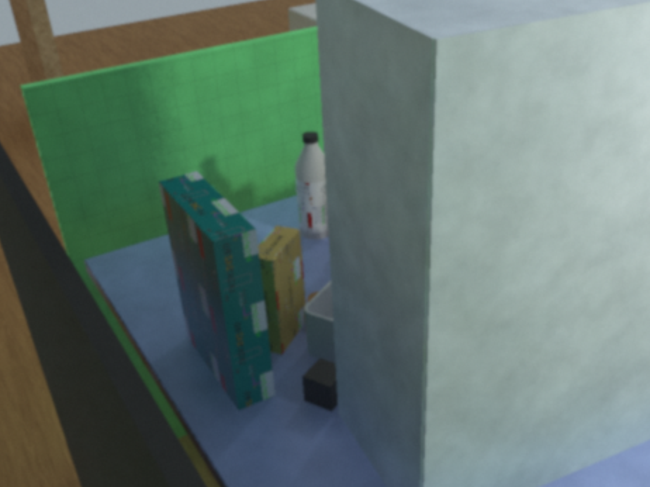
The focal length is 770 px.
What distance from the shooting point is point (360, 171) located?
0.791 meters

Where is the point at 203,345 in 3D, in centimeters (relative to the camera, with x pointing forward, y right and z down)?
(117.5, -18.7, 15.7)

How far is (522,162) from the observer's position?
0.688 m

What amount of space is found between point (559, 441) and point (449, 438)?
17.8 centimetres

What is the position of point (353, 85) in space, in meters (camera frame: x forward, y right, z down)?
(0.755, 0.028, -0.154)

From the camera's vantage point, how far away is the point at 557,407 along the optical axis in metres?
0.887

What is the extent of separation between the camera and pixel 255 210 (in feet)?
5.335

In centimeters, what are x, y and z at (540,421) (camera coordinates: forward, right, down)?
(88.6, 25.5, 21.0)

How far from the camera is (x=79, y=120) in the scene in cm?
148.6

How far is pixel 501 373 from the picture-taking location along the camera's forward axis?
2.673 feet

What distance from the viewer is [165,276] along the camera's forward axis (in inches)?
55.97

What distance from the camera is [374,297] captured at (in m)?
0.842

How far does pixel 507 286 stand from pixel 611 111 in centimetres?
19.1

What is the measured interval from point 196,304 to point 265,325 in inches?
5.30

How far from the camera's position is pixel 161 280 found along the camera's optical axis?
141.0 cm

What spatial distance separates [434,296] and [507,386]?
0.594 feet

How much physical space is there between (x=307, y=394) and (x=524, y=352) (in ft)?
1.273
